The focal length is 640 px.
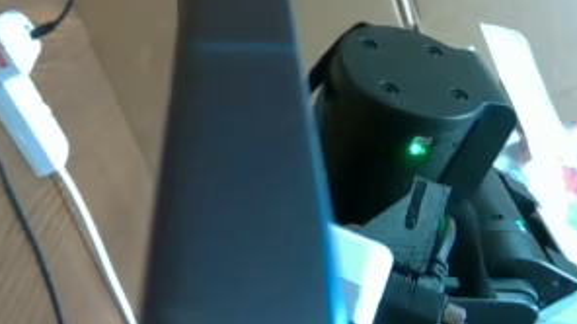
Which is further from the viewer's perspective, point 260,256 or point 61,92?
point 61,92

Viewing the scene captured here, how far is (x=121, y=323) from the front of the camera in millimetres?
657

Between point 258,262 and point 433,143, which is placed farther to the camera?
point 433,143

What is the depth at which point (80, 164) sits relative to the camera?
70.5 centimetres

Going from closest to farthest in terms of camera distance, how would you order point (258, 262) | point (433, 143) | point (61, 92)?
point (258, 262) → point (433, 143) → point (61, 92)

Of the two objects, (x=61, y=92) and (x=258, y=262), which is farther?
(x=61, y=92)

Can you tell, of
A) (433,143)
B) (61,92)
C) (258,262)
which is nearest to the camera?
(258,262)

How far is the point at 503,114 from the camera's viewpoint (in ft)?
0.818

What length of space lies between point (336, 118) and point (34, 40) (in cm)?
40.4

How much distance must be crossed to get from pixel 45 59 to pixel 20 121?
179 millimetres

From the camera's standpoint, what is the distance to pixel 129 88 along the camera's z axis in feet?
3.077

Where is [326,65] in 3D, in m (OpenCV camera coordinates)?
(0.013, -0.036, 0.249)

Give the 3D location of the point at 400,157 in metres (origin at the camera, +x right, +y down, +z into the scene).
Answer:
(0.039, -0.001, 0.236)

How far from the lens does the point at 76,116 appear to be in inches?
29.36

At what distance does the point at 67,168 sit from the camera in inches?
26.05

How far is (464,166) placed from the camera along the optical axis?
0.854ft

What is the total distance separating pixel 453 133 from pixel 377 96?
32 millimetres

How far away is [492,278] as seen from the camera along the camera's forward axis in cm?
28.8

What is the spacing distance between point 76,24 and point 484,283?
2.450 feet

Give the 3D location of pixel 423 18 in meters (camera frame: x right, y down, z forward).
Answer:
(0.181, -0.196, 0.930)

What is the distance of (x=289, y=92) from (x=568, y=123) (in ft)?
3.295

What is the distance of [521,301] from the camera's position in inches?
11.14

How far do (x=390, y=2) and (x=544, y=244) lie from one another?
654 millimetres
